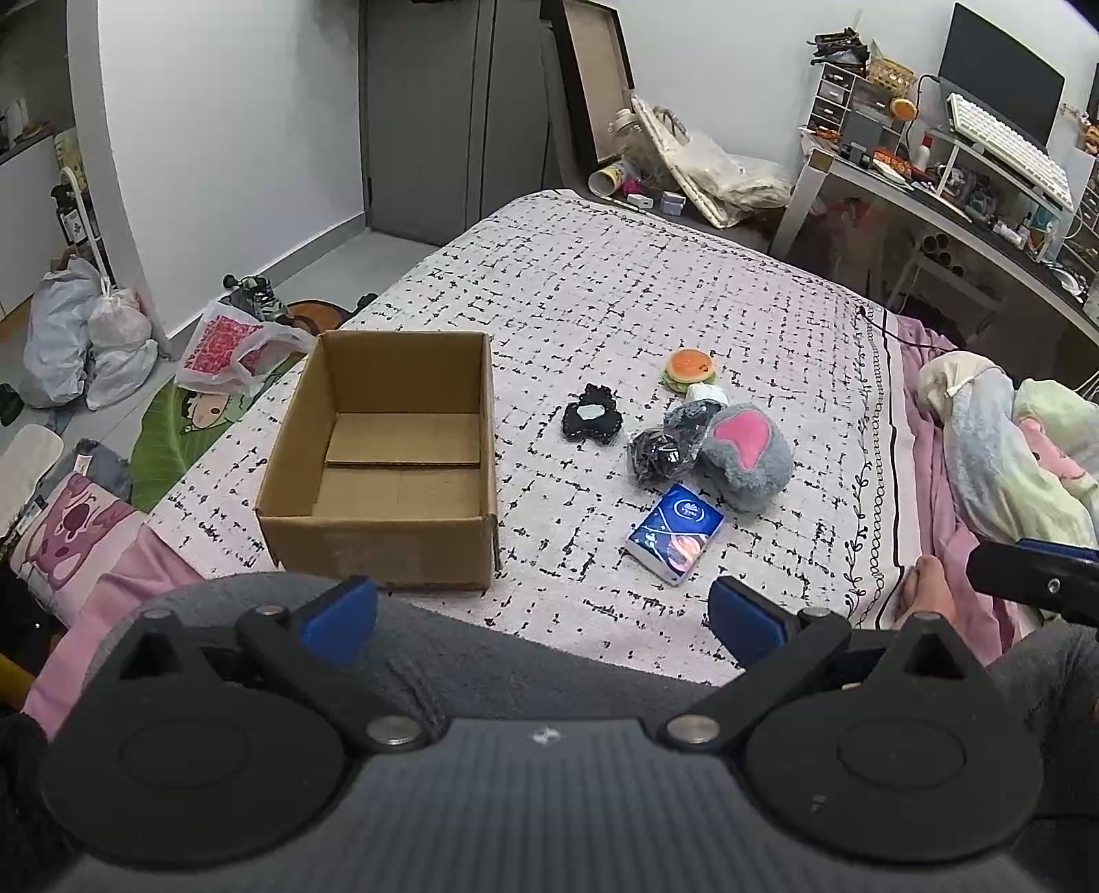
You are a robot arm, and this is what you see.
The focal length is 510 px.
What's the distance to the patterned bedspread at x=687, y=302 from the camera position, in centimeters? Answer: About 66.9 centimeters.
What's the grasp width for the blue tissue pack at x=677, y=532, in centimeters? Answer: About 5.3 centimeters.
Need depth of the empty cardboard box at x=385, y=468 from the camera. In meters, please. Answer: About 0.440 meters.
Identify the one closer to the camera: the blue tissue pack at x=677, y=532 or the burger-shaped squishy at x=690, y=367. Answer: The blue tissue pack.
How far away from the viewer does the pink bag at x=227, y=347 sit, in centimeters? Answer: About 106.6 centimeters.
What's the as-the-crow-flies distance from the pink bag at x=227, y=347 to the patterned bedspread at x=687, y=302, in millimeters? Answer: About 1057 millimeters.
